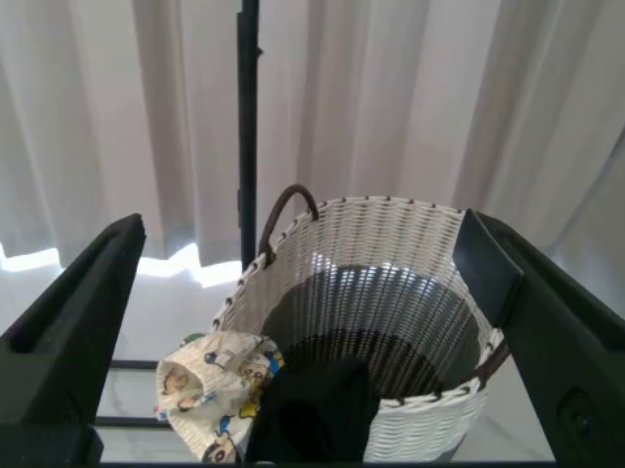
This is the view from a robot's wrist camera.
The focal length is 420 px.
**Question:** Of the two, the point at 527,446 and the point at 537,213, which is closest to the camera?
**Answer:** point at 527,446

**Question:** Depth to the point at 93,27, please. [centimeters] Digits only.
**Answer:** 85.4

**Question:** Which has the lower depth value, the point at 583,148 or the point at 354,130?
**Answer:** point at 354,130

